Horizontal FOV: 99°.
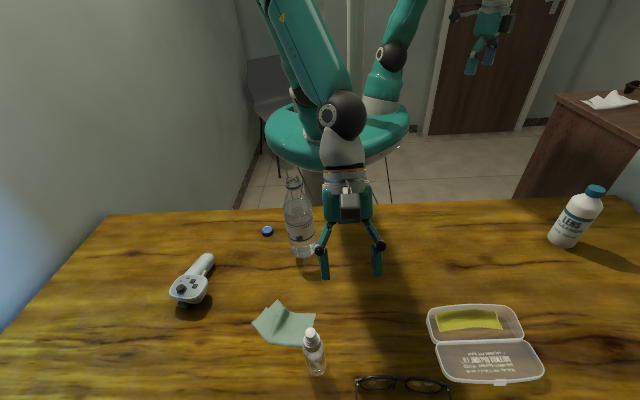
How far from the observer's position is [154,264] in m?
0.677

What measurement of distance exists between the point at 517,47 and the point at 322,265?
264.3 cm

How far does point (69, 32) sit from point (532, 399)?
1312 millimetres

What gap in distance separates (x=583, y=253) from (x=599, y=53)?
2.536m

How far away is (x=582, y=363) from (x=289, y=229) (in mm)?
558

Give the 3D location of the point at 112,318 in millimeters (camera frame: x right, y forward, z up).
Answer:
(-431, 573, -246)

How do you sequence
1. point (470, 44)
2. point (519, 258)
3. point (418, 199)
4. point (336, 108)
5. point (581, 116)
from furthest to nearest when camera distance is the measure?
point (470, 44)
point (418, 199)
point (581, 116)
point (519, 258)
point (336, 108)

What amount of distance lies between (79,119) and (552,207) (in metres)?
1.320

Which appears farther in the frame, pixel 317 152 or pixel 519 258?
pixel 317 152

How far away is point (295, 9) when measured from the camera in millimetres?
379

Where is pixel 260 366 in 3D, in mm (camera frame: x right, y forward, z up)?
(-104, 482, -291)

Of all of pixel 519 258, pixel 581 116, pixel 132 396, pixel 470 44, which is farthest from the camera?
pixel 470 44

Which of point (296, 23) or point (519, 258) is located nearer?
point (296, 23)

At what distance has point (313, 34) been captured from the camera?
1.228 feet

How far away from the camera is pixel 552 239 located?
63.7cm

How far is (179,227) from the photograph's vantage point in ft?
2.541

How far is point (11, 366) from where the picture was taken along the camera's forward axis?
0.512 m

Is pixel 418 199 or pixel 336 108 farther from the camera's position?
pixel 418 199

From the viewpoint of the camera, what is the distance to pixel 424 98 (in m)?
2.515

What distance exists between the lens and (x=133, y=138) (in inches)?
38.75

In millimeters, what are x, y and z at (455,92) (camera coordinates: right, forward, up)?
(1165, 2373, 925)

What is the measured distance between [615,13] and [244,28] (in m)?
2.762

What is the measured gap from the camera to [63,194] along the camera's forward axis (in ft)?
2.374
